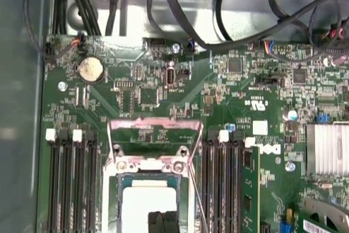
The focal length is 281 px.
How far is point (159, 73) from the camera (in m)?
0.240
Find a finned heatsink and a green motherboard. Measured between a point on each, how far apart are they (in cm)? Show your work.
Finned heatsink: pixel (336, 147), depth ≈ 23.4 cm
Green motherboard: pixel (154, 98), depth ≈ 23.9 cm
Gap across the image ≈ 16.0 cm
Depth gap = 23.9 − 23.4 = 0.5 cm
Distance = √(gap across the image² + depth gap²) = √(16.0² + 0.5²) = 16.0 cm
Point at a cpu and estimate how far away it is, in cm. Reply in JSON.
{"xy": [148, 203], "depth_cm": 22.4}
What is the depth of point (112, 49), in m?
0.240
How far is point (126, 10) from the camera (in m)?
0.258
